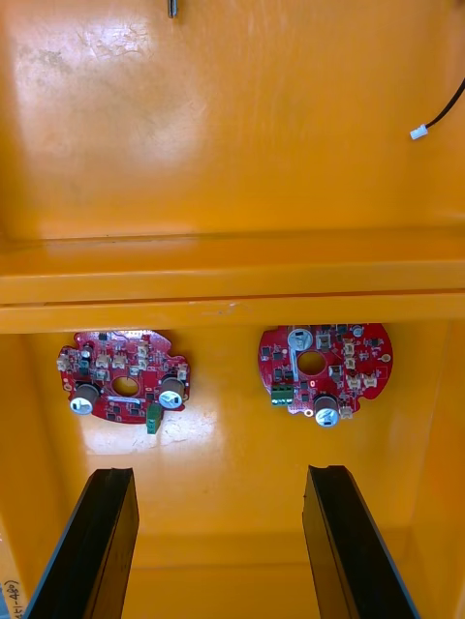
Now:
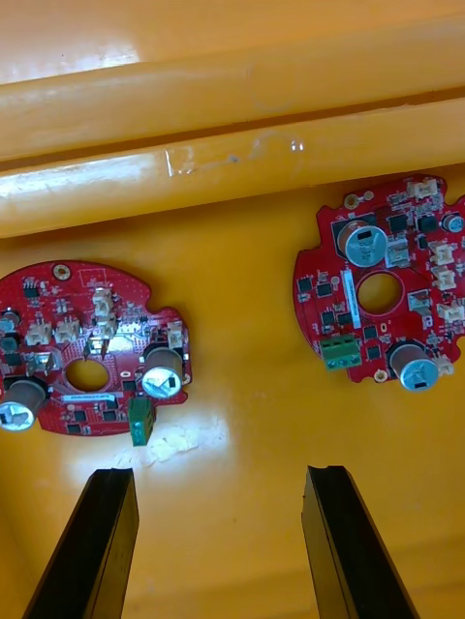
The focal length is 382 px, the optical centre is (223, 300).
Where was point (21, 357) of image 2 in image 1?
[88, 370]
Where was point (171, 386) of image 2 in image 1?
[176, 402]
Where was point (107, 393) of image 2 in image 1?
[135, 398]
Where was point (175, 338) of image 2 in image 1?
[182, 374]
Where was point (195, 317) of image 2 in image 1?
[196, 360]
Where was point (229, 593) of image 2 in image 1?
[195, 541]
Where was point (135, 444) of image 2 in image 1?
[148, 432]
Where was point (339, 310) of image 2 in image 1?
[285, 369]
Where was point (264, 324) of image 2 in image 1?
[239, 370]
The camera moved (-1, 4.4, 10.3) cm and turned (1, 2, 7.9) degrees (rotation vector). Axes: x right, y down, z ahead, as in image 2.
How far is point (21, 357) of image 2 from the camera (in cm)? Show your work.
Match in image 1: (88, 370)
Lens distortion: small
Without the rotation = (88, 370) rotated by (-1, -2, -7.9) degrees = (84, 397)
Shift in x = 84 − 21 = 63 px
Pixels from centre = 84 − 223 = -139 px
Depth = (focal length × move right − pixels from centre × move ahead) ÷ shift = (382 × (-1) − (-139) × 10.3) ÷ 63 = (-382 − (-1431.7)) ÷ 63 = 1049.7 ÷ 63 = 16.7 cm
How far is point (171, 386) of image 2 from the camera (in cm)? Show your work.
Match in image 1: (176, 402)
Lens distortion: small
Without the rotation = (176, 402) rotated by (-1, -2, -7.9) degrees = (177, 416)
Shift in y = 416 − 386 = 30 px
Pixels from centre = 416 − 300 = 116 px
Depth = (focal length × move down − pixels from centre × move ahead) ÷ shift = (382 × 4.4 − 116 × 10.3) ÷ 30 = (1680.8 − 1194.8) ÷ 30 = 486 ÷ 30 = 16.2 cm
